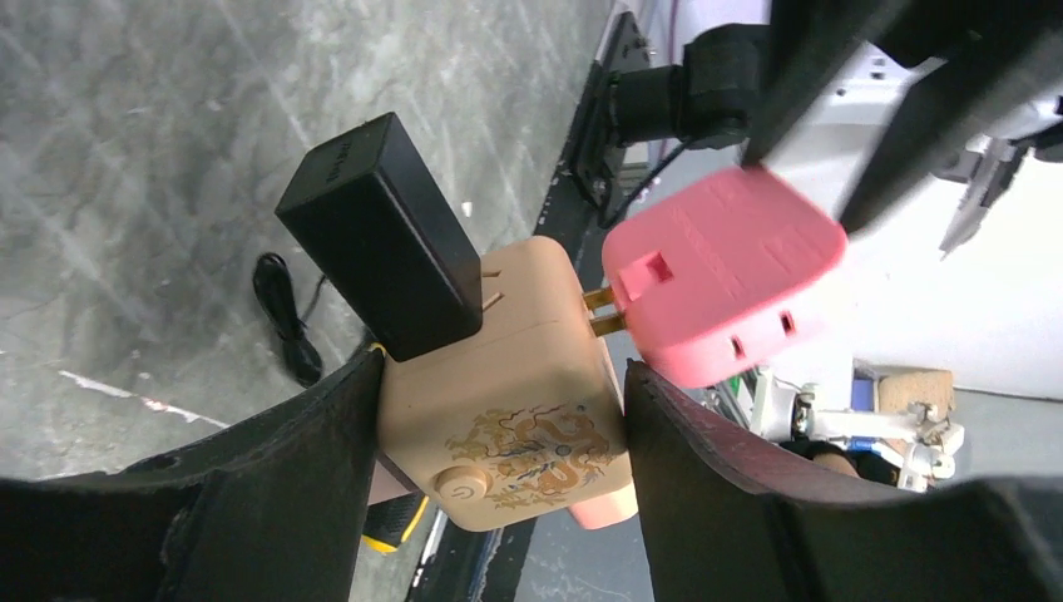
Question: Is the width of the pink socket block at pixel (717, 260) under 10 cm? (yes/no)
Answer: yes

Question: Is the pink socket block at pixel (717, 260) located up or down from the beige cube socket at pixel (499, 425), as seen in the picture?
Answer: up

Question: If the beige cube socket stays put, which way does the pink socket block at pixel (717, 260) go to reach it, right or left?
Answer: left

